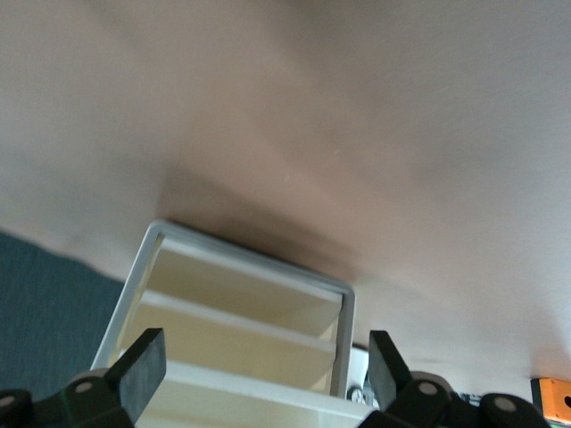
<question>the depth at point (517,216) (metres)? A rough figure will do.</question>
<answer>approximately 0.26 metres</answer>
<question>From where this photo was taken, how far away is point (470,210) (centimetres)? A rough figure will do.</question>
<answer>approximately 27 centimetres</answer>
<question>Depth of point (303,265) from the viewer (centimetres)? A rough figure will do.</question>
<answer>approximately 45 centimetres</answer>
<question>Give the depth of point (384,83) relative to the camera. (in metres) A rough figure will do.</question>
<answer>approximately 0.18 metres</answer>
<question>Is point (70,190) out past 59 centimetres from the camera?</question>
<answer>no</answer>
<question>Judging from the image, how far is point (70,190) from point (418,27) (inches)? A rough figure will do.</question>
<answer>approximately 16 inches</answer>
